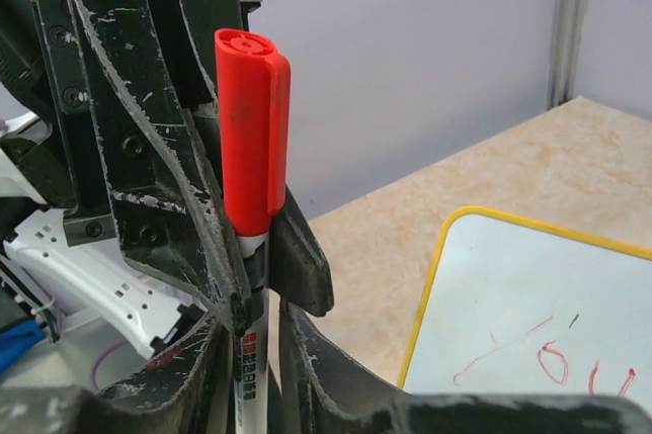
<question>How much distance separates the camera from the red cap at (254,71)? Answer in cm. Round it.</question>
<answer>8 cm</answer>
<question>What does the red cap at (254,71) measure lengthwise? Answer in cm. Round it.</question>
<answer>4 cm</answer>
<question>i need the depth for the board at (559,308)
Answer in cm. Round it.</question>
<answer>29 cm</answer>
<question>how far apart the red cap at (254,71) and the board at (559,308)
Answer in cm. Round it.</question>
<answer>29 cm</answer>
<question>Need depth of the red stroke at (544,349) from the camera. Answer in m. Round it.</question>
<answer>0.30 m</answer>
